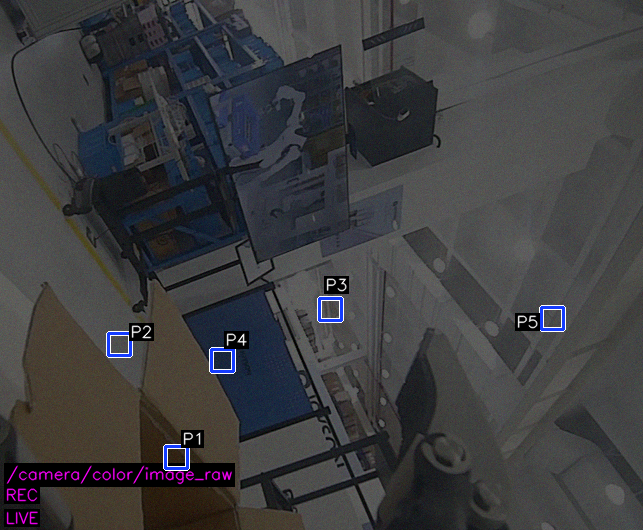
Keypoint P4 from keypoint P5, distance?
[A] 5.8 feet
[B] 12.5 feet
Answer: B
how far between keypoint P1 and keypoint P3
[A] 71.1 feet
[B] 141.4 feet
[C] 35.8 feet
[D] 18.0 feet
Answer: D
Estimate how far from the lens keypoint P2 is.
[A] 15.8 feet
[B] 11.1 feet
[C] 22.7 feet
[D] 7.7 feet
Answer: D
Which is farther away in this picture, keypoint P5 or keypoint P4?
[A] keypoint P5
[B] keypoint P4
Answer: A
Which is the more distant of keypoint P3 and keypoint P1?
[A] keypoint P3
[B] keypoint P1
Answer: A
